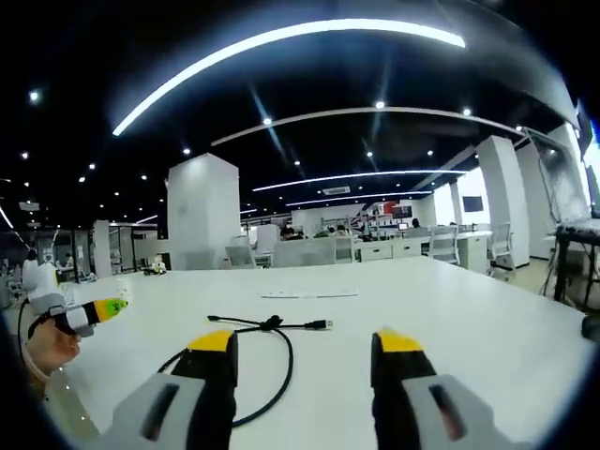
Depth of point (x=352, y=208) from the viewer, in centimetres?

~531.1 centimetres

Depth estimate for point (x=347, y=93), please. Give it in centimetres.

~223.2 centimetres

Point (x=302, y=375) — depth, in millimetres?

~207 millimetres

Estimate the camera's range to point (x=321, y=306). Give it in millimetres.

~474 millimetres

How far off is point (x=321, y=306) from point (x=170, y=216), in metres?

~3.516 metres

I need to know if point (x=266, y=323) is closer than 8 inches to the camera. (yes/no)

No

